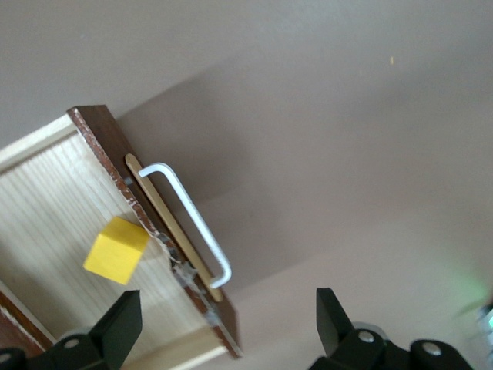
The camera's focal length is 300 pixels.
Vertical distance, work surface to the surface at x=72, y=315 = 12.6 cm
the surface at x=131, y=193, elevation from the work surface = 18.1 cm
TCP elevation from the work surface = 31.1 cm
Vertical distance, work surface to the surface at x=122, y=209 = 11.9 cm
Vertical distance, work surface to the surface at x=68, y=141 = 11.8 cm
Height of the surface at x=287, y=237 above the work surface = 0.0 cm
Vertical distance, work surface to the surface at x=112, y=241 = 16.7 cm
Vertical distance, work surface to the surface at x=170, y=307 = 12.4 cm
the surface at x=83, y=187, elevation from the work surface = 11.9 cm
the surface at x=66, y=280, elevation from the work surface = 12.4 cm
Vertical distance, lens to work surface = 44.7 cm
